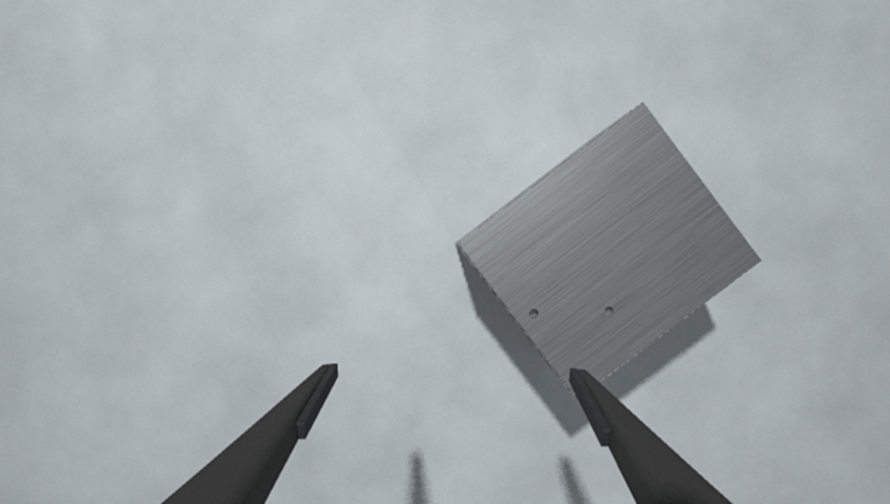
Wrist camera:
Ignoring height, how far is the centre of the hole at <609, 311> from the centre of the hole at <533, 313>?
33 mm
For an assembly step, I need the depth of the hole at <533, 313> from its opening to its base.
4 mm
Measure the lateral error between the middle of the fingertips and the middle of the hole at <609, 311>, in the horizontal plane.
71 mm
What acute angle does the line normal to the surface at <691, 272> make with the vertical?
0°
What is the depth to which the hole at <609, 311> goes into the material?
3 mm
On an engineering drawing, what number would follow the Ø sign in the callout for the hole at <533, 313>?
4 mm
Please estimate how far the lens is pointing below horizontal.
89°
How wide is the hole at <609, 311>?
4 mm
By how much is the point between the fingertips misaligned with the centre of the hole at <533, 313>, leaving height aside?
38 mm
